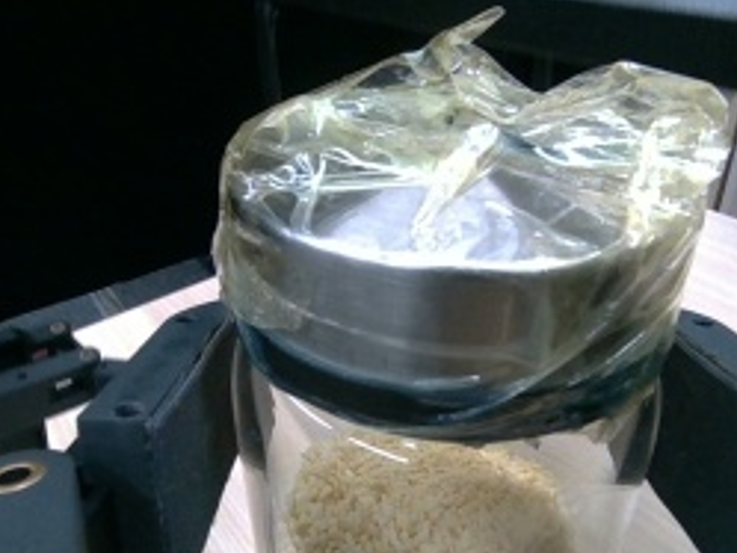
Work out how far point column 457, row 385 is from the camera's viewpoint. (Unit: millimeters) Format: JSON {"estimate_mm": 55}
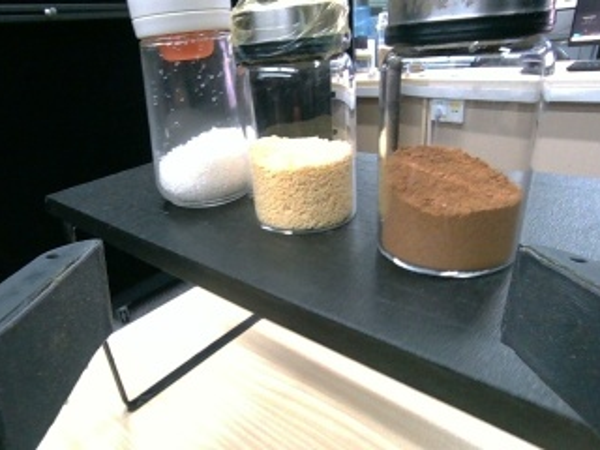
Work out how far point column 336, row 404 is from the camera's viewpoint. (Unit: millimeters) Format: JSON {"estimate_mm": 381}
